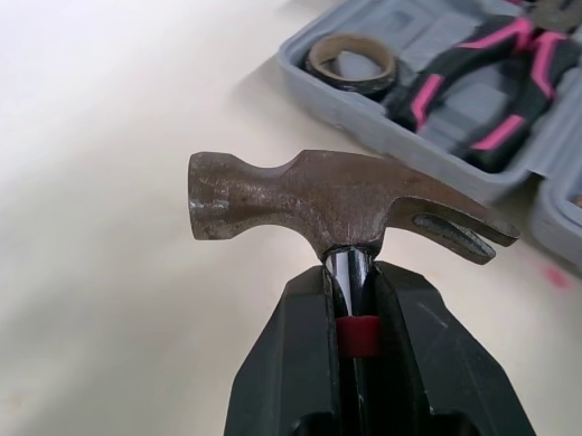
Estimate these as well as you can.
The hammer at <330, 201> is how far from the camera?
100 mm.
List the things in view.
hammer, tape roll, pliers, tool case, gripper
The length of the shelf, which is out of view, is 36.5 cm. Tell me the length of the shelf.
The shelf is 36.5 cm long.
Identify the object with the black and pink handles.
It is a pair of pliers.
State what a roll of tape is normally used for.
sticking or wrapping things
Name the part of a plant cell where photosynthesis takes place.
the chloroplast
